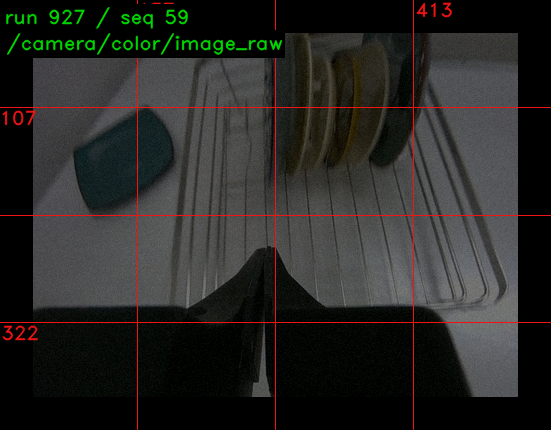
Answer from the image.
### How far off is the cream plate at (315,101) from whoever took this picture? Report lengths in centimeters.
around 32.0 cm

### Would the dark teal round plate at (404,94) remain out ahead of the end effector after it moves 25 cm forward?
no

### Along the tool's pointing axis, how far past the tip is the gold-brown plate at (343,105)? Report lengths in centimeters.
around 22.9 cm

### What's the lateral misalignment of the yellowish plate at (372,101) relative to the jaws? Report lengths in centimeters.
right by 10.9 cm

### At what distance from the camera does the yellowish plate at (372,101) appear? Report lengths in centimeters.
around 32.1 cm

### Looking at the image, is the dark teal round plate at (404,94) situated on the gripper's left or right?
right

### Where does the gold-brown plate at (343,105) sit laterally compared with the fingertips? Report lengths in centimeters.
right by 8.1 cm

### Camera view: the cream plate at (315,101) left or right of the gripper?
right

